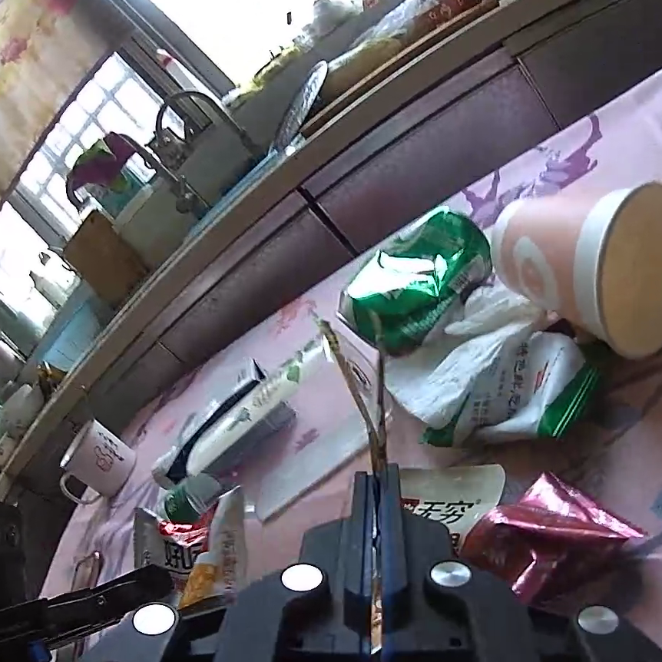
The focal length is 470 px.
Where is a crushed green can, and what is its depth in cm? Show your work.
Pixel: (419, 282)
Opposite edges: (359, 336), (475, 223)
Span in the image = √((475 − 359)² + (336 − 223)²) = 162 px
True span ≈ 10.4 cm
Depth = focal length × true span ÷ span in the image = 470 × 10.4 ÷ 162 = 30.2 cm
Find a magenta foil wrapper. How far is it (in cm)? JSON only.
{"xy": [557, 535], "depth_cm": 14.4}
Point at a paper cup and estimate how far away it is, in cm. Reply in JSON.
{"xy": [611, 266], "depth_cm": 15.4}
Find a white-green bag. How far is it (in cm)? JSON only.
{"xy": [511, 389], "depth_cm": 21.5}
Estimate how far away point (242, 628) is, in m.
0.065
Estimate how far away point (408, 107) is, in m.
0.600
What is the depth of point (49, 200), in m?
1.269
